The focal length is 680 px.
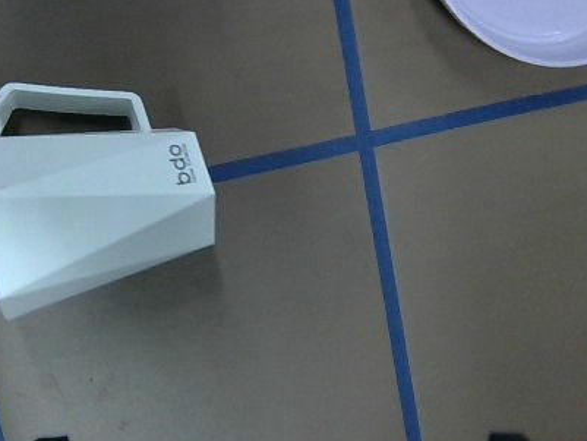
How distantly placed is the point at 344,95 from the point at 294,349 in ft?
0.515

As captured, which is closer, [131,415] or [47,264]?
[47,264]

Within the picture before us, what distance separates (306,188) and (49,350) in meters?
0.176

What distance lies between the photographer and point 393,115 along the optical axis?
1.377 feet

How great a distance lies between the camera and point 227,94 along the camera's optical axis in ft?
1.269

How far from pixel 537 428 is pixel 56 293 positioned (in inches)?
13.55

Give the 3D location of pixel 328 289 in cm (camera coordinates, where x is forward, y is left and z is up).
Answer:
(42.3, -2.1, -4.2)

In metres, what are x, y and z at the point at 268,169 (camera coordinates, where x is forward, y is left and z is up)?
(0.400, 0.015, 0.030)

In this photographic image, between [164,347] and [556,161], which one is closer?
[164,347]

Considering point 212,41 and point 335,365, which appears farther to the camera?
point 335,365

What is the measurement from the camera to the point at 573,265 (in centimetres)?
47.6

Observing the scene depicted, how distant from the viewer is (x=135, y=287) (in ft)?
1.267

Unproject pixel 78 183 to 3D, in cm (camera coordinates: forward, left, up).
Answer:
(30.2, 9.8, 1.7)

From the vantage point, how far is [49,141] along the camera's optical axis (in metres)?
0.303

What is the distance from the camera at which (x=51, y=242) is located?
0.299m

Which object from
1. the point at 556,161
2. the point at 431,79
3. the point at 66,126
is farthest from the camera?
the point at 556,161

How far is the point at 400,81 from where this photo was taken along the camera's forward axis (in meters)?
0.418

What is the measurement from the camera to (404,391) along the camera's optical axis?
1.477 feet

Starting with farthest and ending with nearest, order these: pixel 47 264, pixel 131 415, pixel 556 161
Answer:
pixel 556 161 > pixel 131 415 > pixel 47 264

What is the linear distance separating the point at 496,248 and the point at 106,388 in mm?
262

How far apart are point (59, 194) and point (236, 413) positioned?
18.9cm

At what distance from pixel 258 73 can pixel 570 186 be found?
22.4cm

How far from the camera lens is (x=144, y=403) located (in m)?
0.397
